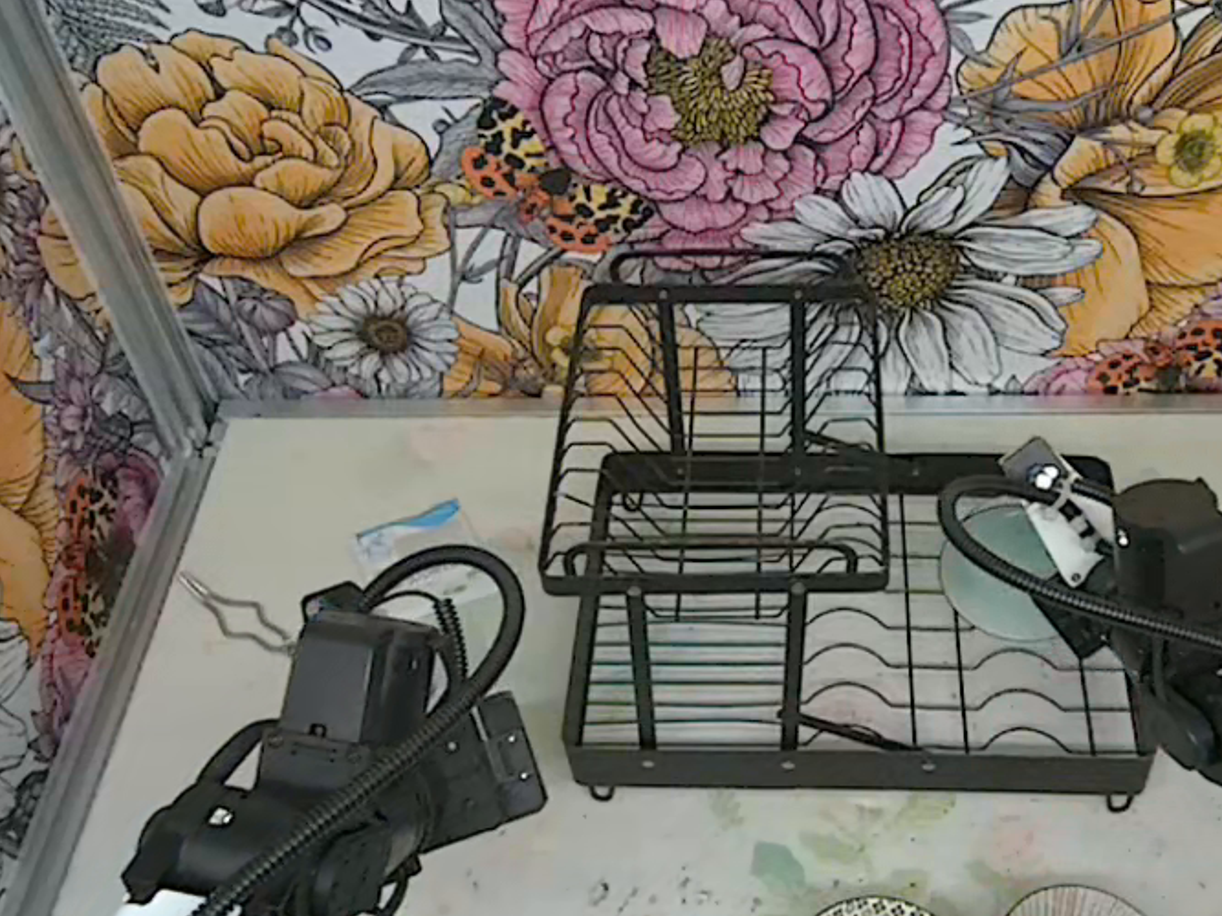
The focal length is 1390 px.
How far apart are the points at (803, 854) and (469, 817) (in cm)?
30.5
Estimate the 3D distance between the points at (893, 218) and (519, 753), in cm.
58.0
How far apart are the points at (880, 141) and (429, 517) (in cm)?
47.6
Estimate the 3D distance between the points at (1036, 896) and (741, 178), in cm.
59.3
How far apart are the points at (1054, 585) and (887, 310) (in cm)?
41.6
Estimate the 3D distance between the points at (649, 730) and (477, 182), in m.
0.472
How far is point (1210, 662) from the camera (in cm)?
76.5
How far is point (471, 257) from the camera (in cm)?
115.9
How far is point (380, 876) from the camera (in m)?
0.597
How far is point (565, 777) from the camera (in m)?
0.971
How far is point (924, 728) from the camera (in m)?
1.012
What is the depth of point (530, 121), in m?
1.063
